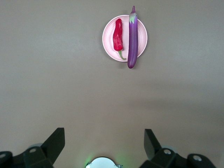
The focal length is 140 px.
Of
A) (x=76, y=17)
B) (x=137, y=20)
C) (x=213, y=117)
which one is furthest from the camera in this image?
(x=213, y=117)

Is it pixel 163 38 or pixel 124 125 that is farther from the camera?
pixel 124 125

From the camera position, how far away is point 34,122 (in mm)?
714

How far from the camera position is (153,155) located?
114 mm

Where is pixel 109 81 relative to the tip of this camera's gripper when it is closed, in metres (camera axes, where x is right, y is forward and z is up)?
(-0.004, 0.495, 0.082)

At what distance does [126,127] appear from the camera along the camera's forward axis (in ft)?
2.29

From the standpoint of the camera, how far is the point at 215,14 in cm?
58.9

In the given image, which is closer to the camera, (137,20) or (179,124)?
(137,20)

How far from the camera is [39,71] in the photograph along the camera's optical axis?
0.66 meters

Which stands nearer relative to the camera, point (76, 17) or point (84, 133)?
point (76, 17)

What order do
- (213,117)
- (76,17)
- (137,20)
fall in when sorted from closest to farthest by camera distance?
(137,20) < (76,17) < (213,117)

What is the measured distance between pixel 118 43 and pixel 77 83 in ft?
0.89

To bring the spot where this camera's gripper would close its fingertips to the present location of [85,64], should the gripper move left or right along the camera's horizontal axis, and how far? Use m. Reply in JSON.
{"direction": "left", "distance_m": 0.120}

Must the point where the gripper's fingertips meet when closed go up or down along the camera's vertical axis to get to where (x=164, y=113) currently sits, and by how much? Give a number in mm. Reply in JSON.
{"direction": "down", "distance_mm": 77}

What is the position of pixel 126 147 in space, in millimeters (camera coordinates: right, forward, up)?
(71, 720, -332)

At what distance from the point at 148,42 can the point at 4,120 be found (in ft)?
2.76

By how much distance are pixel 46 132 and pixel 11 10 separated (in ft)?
2.02

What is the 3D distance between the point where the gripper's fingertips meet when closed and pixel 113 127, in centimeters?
56.1

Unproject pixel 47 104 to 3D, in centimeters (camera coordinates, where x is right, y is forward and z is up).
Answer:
(-33.8, 69.4, -9.9)

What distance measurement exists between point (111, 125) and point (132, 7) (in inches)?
22.35

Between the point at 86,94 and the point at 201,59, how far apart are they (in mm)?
569

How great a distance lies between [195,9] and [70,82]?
660 millimetres

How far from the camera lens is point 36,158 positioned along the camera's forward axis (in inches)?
3.69

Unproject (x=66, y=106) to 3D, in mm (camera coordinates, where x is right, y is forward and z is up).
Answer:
(-237, 692, -109)

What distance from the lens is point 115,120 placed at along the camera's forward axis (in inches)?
27.36

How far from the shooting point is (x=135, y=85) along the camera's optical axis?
25.93 inches

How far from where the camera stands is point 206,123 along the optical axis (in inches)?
26.66
